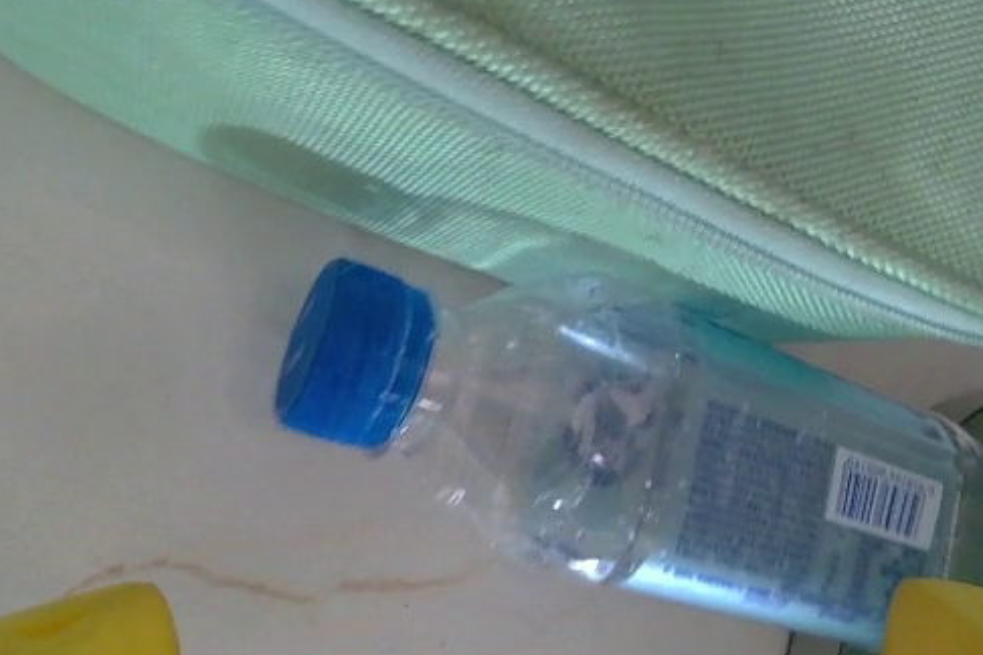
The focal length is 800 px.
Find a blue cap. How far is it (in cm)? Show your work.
Position in the image: (359, 350)
Edge pixels: (330, 439), (385, 274)
Apparent size = √((385 - 330)² + (439 - 274)²) = 174 px
Physical size ≈ 3.0 cm
Depth = focal length · physical size / apparent size = 800 · 3.0 / 174 = 13.8 cm
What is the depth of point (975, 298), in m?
0.127
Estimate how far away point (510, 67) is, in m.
0.091
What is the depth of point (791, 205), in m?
0.109
